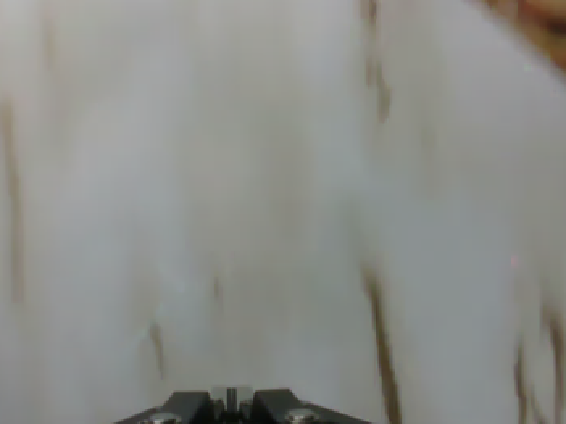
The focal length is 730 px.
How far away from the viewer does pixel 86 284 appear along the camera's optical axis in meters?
0.317

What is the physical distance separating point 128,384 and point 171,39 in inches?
6.01

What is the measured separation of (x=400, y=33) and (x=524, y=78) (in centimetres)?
5.7

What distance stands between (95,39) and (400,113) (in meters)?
0.138

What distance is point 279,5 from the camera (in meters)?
0.318

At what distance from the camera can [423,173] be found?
32.1 centimetres

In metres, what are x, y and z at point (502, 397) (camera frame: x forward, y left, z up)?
(0.322, -0.094, -0.080)

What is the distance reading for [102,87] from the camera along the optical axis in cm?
31.6

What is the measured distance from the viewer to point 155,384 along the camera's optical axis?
31.8 cm

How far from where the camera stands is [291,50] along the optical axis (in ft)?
1.046

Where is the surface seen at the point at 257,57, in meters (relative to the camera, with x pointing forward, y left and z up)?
(0.318, 0.011, 0.068)

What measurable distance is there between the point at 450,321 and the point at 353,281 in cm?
4.5

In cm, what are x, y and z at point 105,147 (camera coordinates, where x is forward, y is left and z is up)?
(31.7, 7.8, 2.8)

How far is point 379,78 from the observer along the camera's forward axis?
0.320 metres

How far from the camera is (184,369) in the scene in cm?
31.8

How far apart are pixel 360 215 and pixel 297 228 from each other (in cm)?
2.8

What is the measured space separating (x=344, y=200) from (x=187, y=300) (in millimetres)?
81

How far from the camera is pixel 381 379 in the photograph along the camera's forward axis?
0.320 m
